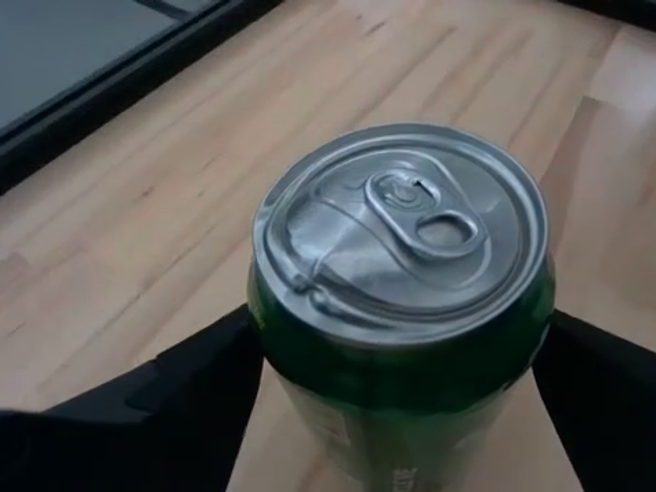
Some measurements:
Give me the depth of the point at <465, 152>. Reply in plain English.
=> 9.0 cm.
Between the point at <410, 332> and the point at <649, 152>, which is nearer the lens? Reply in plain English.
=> Looks like the point at <410, 332>.
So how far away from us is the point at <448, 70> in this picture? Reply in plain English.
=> Its depth is about 31.8 cm.
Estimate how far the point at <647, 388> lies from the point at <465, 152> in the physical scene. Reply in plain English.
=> approx 5.3 cm
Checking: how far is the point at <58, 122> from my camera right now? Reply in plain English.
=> Depth: 26.7 cm.
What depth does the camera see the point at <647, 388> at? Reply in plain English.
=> 6.4 cm.
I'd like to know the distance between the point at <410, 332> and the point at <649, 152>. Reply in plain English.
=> roughly 28.7 cm
